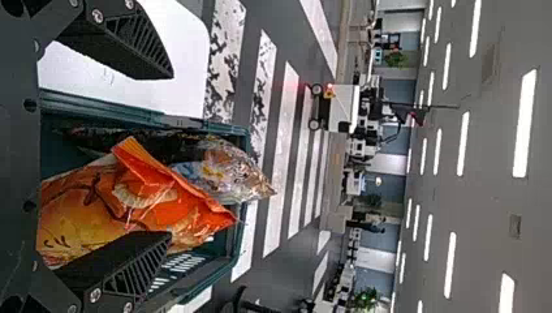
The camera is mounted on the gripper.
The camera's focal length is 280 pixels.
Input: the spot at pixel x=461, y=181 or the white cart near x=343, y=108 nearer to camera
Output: Looks like the white cart near x=343, y=108.
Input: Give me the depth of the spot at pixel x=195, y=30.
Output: 0.5 m from the camera.
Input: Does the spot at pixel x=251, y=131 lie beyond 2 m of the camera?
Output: yes
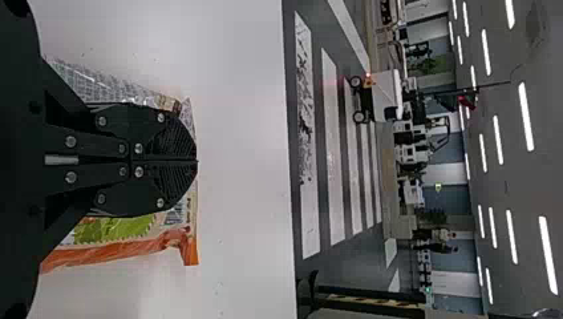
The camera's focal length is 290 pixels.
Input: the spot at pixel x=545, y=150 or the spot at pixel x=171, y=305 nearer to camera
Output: Looks like the spot at pixel x=171, y=305.
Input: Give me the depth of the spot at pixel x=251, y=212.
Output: 0.4 m from the camera.
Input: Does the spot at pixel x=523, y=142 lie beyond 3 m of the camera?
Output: yes
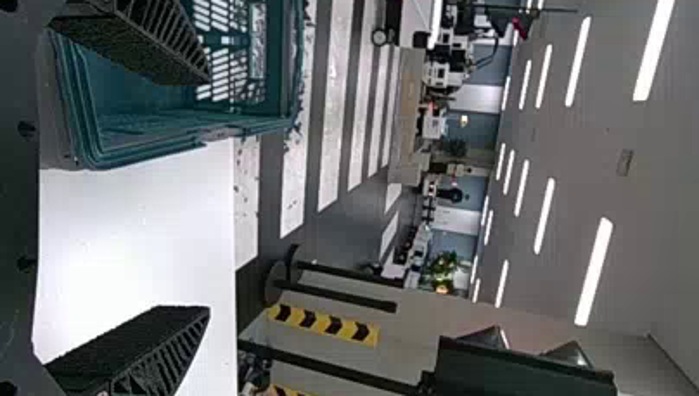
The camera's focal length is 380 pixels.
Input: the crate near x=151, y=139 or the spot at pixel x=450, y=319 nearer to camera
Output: Looks like the crate near x=151, y=139.
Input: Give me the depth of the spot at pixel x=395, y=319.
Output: 2.7 m from the camera.
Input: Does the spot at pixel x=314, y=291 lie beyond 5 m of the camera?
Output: no
